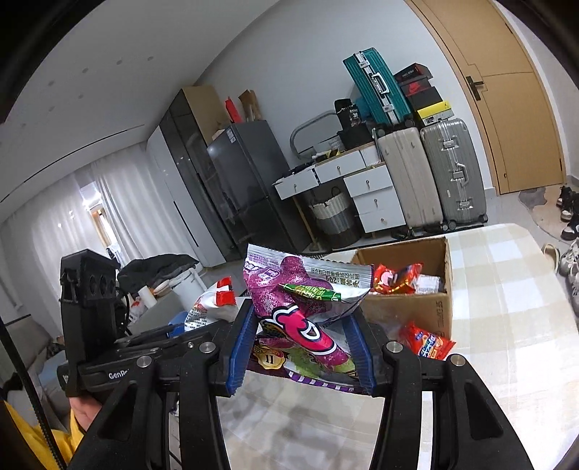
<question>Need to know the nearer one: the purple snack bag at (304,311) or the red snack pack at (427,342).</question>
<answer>purple snack bag</answer>
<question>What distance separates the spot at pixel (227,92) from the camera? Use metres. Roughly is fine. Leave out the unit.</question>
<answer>2.25</answer>
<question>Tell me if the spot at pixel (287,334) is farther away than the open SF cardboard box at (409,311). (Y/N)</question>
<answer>N</answer>
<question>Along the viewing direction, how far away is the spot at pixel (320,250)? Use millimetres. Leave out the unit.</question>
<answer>2210</answer>
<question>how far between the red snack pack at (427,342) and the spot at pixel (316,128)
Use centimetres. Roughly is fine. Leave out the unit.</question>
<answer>223</answer>
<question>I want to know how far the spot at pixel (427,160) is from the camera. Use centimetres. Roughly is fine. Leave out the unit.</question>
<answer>131</answer>
